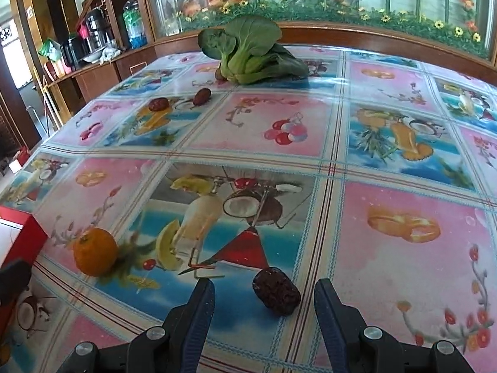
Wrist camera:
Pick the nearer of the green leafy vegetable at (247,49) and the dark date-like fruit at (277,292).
the dark date-like fruit
